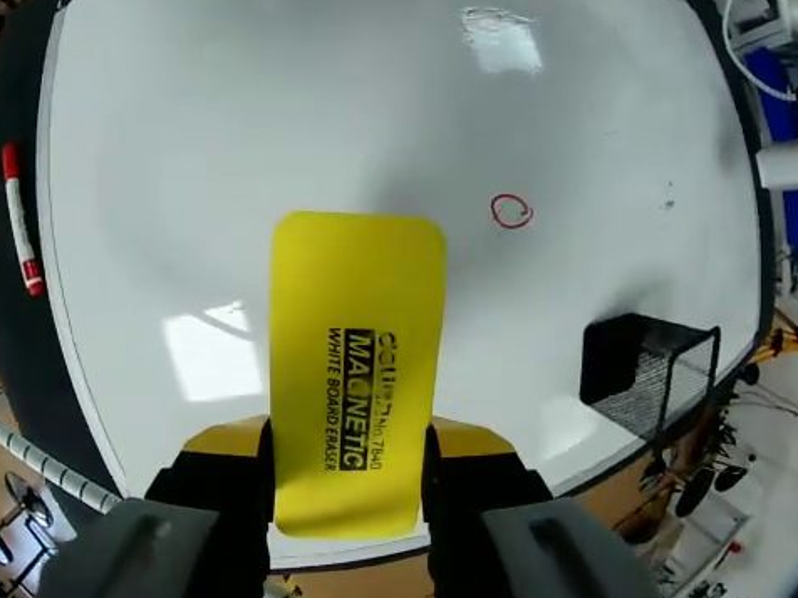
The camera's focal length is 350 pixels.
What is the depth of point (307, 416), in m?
0.092
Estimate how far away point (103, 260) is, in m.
0.211
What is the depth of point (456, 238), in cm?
22.5
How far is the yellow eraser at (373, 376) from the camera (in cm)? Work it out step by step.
True span ~ 4.6 cm
Endpoints: (269, 373), (435, 379)
Span in the image = sqrt((435 - 269)**2 + (379 - 373)**2) = 166 px
Depth = focal length * true span / span in the image = 350 * 4.6 / 166 = 9.7 cm
